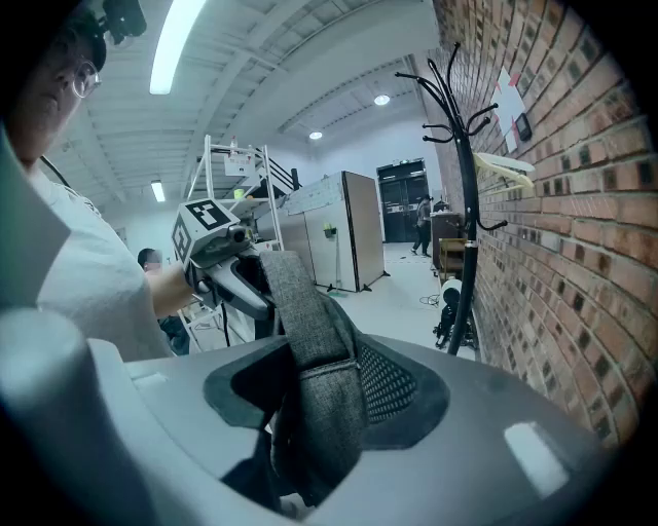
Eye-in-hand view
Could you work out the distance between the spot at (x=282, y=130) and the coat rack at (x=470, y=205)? 259.0 in
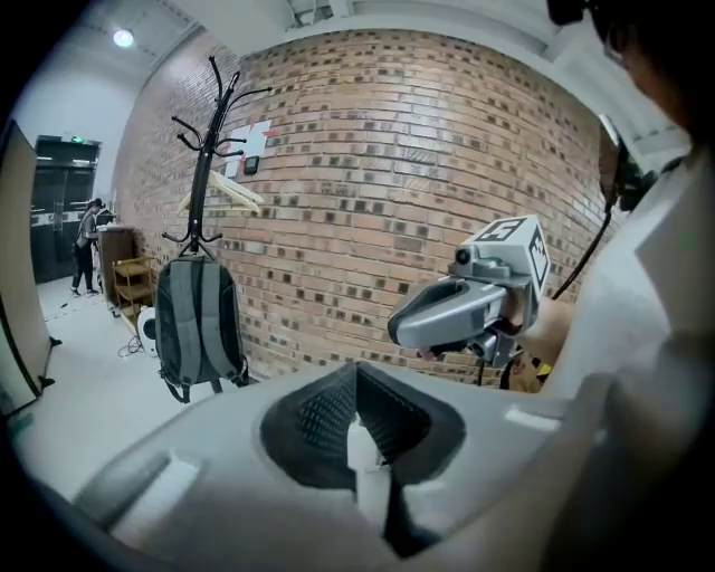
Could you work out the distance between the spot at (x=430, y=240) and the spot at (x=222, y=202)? 43.2 in
